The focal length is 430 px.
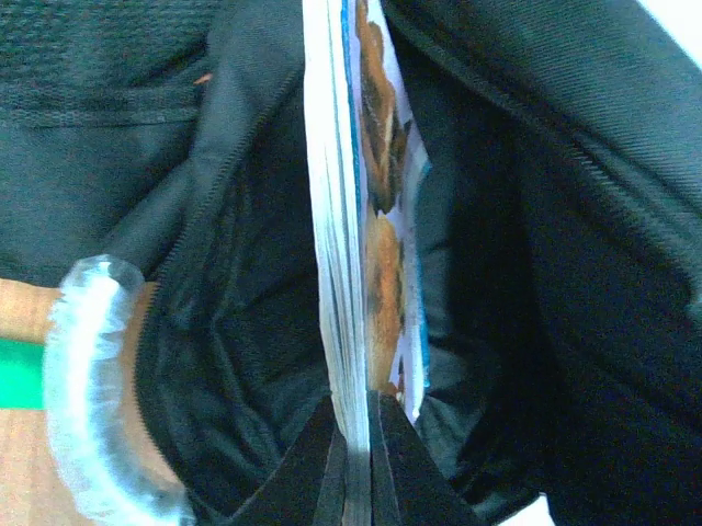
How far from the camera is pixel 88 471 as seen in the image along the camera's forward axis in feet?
0.561

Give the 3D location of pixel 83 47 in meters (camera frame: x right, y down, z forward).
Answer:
(-0.098, -0.078, 0.155)

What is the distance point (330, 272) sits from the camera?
0.279ft

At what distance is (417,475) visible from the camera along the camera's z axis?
60mm

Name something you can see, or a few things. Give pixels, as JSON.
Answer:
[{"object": "cover", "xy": [368, 219]}]

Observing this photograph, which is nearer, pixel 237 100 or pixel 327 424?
pixel 327 424

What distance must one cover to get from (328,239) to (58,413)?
0.503 ft

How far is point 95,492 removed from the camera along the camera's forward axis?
17.2 cm

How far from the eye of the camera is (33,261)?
0.164 metres

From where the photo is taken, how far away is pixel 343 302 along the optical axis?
8.5 centimetres

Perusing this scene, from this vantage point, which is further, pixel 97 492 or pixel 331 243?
pixel 97 492

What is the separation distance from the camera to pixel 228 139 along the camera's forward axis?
16.4 cm

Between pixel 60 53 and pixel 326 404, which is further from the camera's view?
pixel 60 53

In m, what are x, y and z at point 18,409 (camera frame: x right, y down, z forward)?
(-0.142, 0.063, 0.181)

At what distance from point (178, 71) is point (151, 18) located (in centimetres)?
2.1

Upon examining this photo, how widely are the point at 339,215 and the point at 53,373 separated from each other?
152 mm

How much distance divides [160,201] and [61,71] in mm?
55

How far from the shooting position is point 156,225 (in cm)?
16.9
